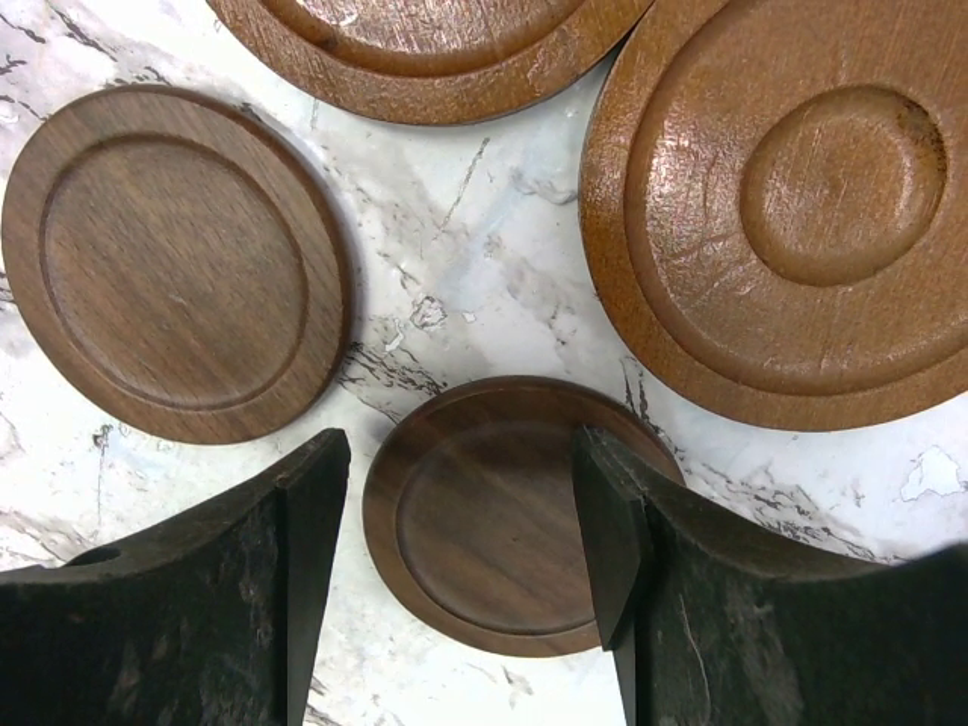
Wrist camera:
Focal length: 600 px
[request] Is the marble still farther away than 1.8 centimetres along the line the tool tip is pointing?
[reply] Yes.
